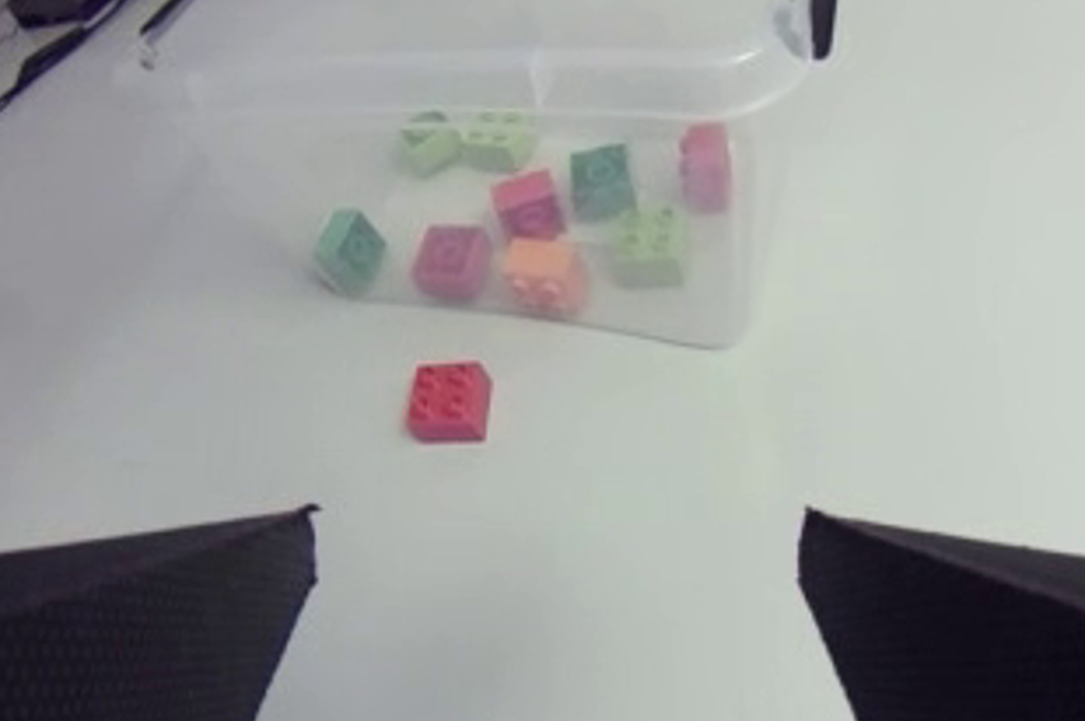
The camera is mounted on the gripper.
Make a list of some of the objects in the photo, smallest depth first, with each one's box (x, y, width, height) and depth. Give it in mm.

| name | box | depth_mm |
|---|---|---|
| pink toy brick | [679, 122, 53, 92] | 232 |
| light green toy brick | [458, 112, 78, 63] | 253 |
| teal toy brick | [570, 144, 67, 76] | 257 |
| light green toy brick | [399, 112, 63, 66] | 267 |
| pink toy brick | [494, 168, 73, 70] | 284 |
| light green toy brick | [612, 206, 78, 81] | 289 |
| pink toy brick | [504, 238, 84, 77] | 337 |
| pink toy brick | [406, 360, 84, 84] | 348 |
| pink toy brick | [413, 224, 77, 77] | 348 |
| light green toy brick | [315, 210, 70, 88] | 372 |

